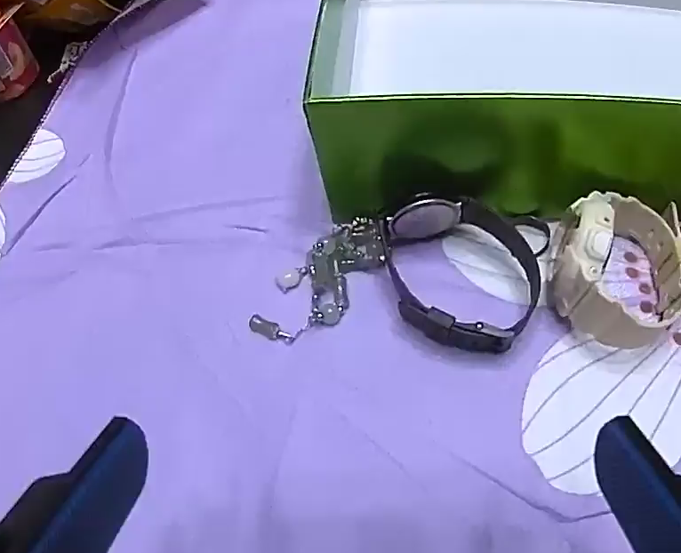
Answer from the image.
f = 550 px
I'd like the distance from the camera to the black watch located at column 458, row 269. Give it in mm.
229 mm
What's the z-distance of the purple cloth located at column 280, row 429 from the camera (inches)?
8.0 in
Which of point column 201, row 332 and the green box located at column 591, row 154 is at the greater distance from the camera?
point column 201, row 332
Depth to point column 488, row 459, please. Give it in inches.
7.3 in
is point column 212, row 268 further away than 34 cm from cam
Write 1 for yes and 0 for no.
0
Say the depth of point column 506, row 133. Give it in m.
0.195 m
